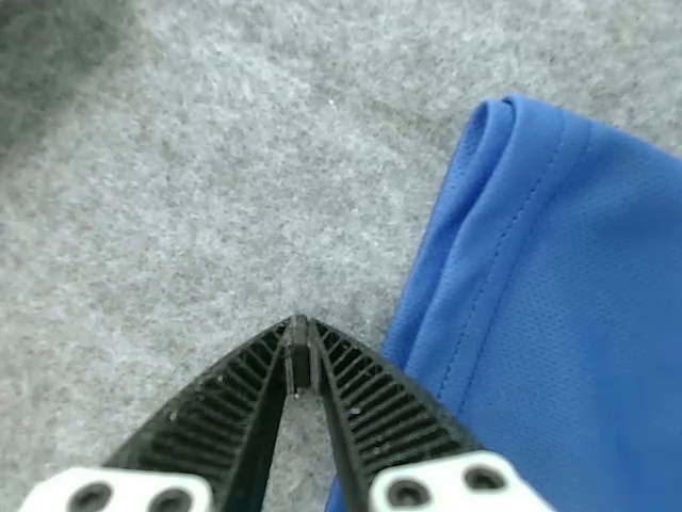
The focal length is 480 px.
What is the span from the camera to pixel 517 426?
126 millimetres

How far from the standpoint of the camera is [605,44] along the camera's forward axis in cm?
11.9

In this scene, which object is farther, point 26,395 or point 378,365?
point 26,395

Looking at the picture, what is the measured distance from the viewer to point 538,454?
0.126m

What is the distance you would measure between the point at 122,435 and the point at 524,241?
11.5cm

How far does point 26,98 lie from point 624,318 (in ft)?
0.525

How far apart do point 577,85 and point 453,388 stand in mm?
81

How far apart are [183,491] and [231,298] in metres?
0.059

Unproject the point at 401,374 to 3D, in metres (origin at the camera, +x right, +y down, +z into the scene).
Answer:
(0.015, 0.025, 0.099)

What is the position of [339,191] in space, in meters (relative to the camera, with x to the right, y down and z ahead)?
(0.002, -0.015, 0.123)

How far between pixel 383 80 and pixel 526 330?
0.072 meters

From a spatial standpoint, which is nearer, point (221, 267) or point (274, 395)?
point (274, 395)

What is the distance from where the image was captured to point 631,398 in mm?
125

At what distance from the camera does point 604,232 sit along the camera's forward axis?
119 mm

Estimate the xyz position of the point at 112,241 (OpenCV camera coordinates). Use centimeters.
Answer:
(-5.5, -0.3, 12.4)

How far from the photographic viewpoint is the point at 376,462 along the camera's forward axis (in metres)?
0.080

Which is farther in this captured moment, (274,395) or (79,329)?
(79,329)

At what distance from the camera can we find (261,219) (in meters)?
0.123

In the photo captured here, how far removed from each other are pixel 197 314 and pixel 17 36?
0.082m

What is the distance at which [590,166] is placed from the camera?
113 mm

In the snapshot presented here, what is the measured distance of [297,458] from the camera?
129mm
